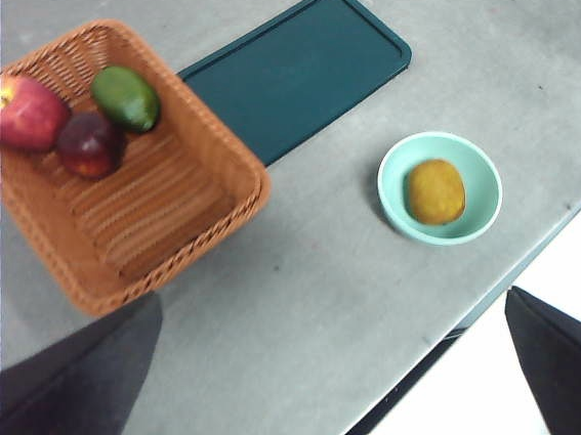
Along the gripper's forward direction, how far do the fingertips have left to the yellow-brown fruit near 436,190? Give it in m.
About 0.326 meters.
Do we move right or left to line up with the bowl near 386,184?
Right.
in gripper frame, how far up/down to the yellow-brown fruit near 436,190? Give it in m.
Down: 0.091 meters.
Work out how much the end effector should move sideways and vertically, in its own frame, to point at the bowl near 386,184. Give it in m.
Right: 0.053 meters and down: 0.095 meters.
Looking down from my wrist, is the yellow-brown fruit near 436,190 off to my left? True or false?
False.
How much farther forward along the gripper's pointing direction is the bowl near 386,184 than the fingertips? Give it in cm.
About 35.3 centimeters.
